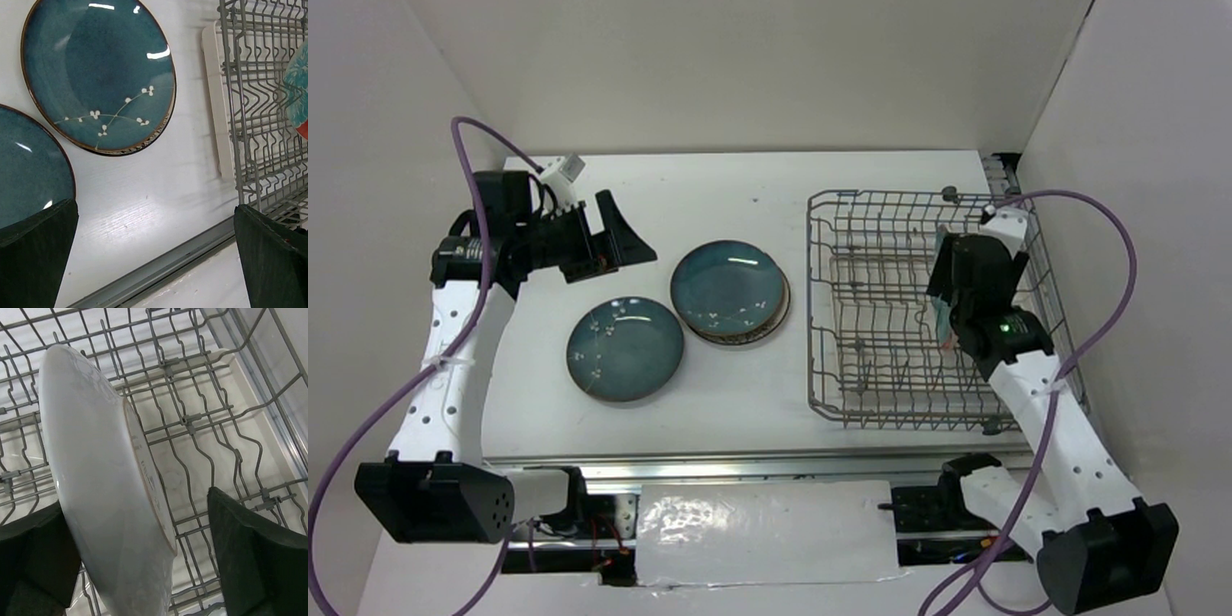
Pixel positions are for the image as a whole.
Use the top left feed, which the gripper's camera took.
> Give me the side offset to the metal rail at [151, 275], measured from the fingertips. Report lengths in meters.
left by 0.020 meters
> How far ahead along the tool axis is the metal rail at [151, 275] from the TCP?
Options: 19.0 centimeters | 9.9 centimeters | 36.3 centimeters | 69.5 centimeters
9.9 centimeters
